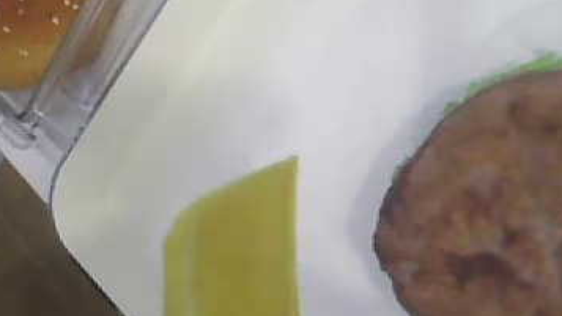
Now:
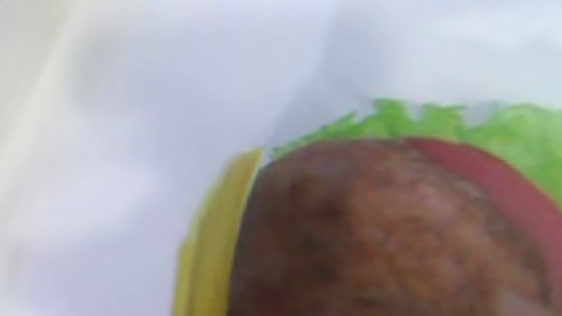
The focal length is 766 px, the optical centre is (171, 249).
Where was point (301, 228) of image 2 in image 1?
[516, 143]
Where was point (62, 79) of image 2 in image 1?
[234, 33]
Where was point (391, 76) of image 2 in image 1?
out of view
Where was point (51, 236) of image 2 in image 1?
[211, 175]
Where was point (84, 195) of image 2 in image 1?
[249, 137]
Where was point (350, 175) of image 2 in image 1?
out of view
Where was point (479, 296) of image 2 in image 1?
out of view
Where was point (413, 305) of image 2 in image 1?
out of view
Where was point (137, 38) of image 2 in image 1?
out of view
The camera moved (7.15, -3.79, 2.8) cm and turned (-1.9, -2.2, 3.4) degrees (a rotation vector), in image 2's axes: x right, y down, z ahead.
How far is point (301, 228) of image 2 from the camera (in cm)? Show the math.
In image 1: (516, 143)
Lens distortion: small
Corrected for the turn = (516, 143) rotated by (1.9, 2.2, -3.4) degrees = (546, 93)
Disparity in x = 546 − 301 = 245 px
Pixels from centre = 546 − 171 = 375 px
Depth = (focal length × move right − pixels from centre × move ahead) ÷ disparity = (766 × 7.15 − 375 × 2.8) ÷ 245 = (5476.9 − 1050) ÷ 245 = 4426.9 ÷ 245 = 18.1 cm
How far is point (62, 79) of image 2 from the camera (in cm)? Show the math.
In image 1: (234, 33)
Lens distortion: small
Corrected for the turn = (234, 33) rotated by (1.9, 2.2, -3.4) degrees = (251, 0)
Disparity in x = 251 − 62 = 189 px
Pixels from centre = 251 − 171 = 80 px
Depth = (focal length × move right − pixels from centre × move ahead) ÷ disparity = (766 × 7.15 − 80 × 2.8) ÷ 189 = (5476.9 − 224) ÷ 189 = 5252.9 ÷ 189 = 27.8 cm
